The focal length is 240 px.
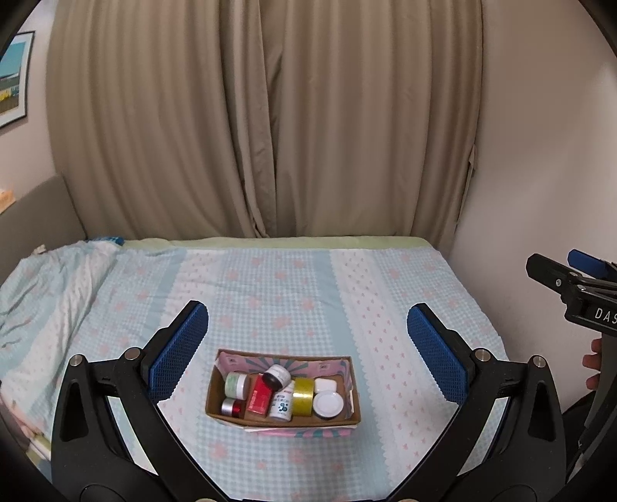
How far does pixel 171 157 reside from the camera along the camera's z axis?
0.792 metres

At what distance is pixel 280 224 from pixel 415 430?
93.0 centimetres

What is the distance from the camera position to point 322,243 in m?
1.011

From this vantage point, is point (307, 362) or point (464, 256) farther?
point (464, 256)

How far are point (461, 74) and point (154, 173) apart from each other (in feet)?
4.375

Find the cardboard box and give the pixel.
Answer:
[284,421]

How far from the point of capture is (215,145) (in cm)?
79.4

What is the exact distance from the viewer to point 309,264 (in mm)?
893

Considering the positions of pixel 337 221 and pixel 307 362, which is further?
pixel 337 221

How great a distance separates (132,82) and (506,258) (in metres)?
1.625

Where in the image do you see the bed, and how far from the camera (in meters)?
(386,278), 0.837 meters

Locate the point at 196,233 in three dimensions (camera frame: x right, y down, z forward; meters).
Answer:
(-0.506, -0.027, 0.980)

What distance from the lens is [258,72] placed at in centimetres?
66.9

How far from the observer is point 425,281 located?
0.825 m

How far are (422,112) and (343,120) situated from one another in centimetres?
31.1

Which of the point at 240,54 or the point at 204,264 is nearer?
the point at 240,54

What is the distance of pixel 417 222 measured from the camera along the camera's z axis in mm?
1067

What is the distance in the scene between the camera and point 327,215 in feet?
3.239

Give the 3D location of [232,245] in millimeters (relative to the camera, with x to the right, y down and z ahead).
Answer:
(-325, 27, 970)
